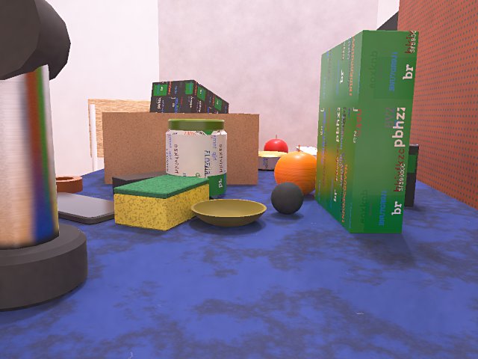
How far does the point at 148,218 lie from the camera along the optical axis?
1.350 feet

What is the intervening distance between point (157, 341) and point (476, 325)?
18.6 cm

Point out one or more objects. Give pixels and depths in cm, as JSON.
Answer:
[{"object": "bowl", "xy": [228, 210], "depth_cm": 47.4}]

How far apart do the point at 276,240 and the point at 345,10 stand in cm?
99.2

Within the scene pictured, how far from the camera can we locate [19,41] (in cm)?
22.2

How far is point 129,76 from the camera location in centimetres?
321.6

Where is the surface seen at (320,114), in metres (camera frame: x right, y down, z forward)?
(0.111, -0.089, 0.534)

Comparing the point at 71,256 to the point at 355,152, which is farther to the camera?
the point at 355,152

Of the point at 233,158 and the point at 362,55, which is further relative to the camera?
the point at 233,158

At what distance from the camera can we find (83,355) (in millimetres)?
200

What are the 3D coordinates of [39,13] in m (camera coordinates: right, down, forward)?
(-0.113, -0.094, 0.223)

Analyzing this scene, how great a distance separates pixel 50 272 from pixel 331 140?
346 mm

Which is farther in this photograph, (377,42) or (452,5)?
(452,5)

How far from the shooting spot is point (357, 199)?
0.404 m

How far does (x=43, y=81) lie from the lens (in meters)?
0.254

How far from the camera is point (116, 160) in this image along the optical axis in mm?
661

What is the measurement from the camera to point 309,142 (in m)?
1.233
